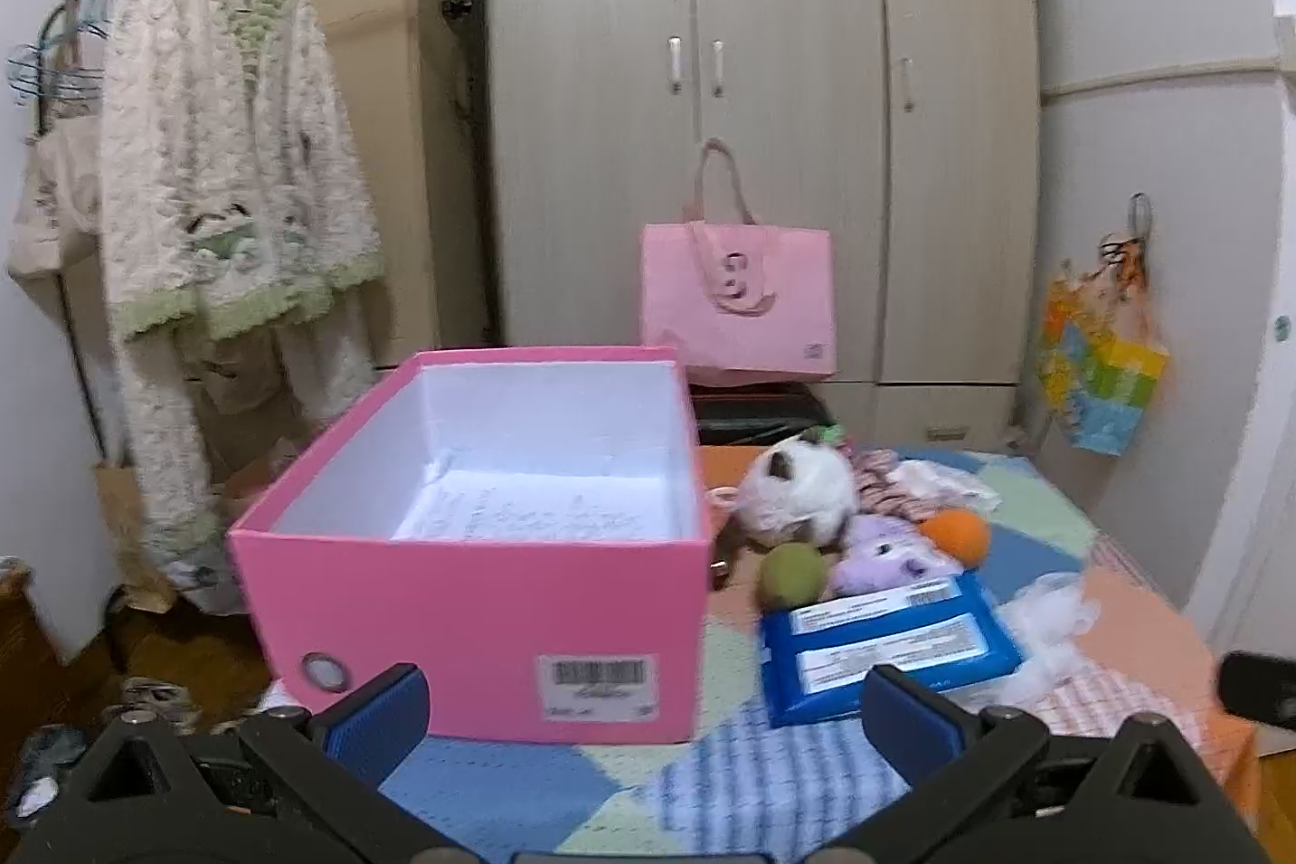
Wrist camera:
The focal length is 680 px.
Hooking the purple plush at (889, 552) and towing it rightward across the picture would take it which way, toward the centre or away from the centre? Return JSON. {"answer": "away from the centre"}
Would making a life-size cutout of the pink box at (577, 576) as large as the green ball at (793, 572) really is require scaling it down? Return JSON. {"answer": "yes"}
